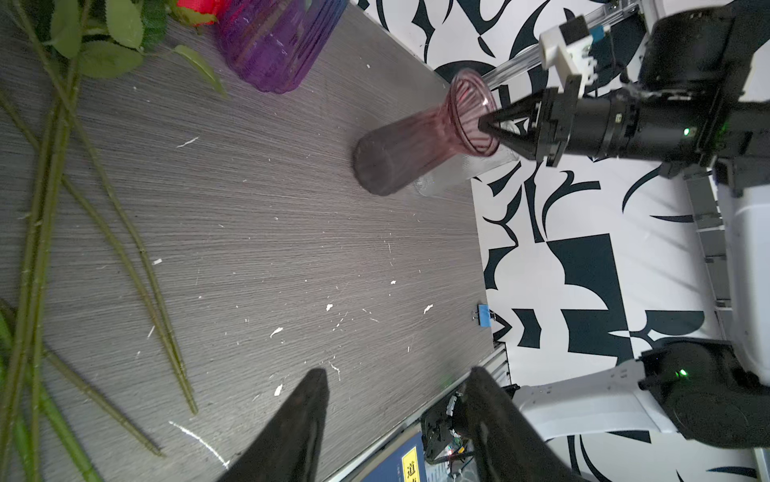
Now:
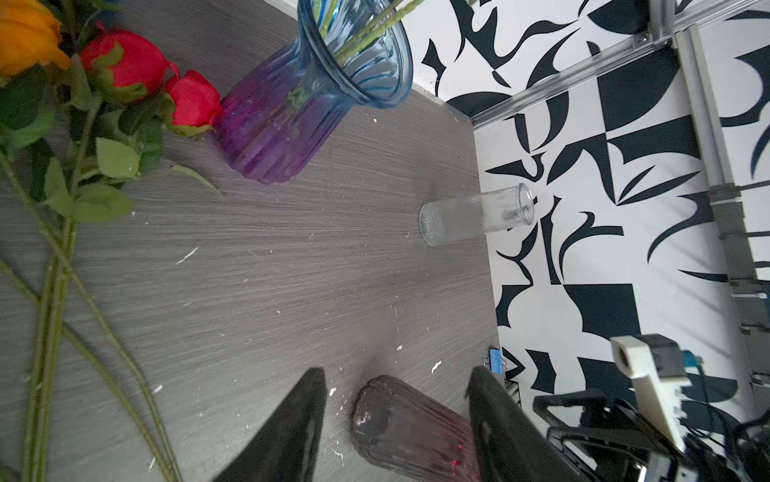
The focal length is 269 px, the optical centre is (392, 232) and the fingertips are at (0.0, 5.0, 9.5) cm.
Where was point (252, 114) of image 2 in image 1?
[255, 5]
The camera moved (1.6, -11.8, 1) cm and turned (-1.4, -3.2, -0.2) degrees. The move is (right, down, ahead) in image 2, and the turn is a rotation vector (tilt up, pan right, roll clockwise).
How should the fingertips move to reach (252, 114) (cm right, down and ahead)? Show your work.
Same point in image 1: (255, 5)
Lens distortion: small
With the camera's turn undone = (255, 5) rotated by (1.4, 3.2, 0.2) degrees = (272, -1)
Disparity in y = -1 − 114 = -115 px
Pixels from centre = -1 − 232 = -233 px
Depth = (focal length × move down − pixels from centre × move ahead) ÷ disparity = (269 × (-11.8) − (-233) × 1) ÷ (-115) = (-3174.2 − (-233)) ÷ (-115) = -2941.2 ÷ (-115) = 25.6 cm
Right of the camera ≈ -13.4 cm
Down from the camera ≈ -10.5 cm
Offset = (right, down, depth) − fingertips = (-13.4, -10.5, 25.6) − (0.0, 5.0, 9.5) = (-13.4, -15.5, 16.1) cm
Between the fingers? no
